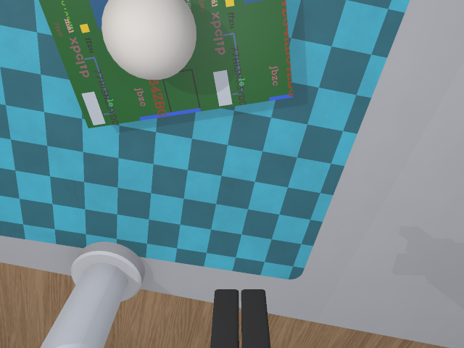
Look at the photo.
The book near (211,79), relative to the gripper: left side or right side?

The answer is left.

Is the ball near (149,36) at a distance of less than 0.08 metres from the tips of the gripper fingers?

no

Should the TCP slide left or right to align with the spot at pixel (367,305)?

Confirmed: right.

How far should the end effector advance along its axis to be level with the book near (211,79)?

21.2 centimetres in the pointing direction.

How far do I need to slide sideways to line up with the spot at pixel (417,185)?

20.2 centimetres to the right, roughly.

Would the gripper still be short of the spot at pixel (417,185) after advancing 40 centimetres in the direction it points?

no

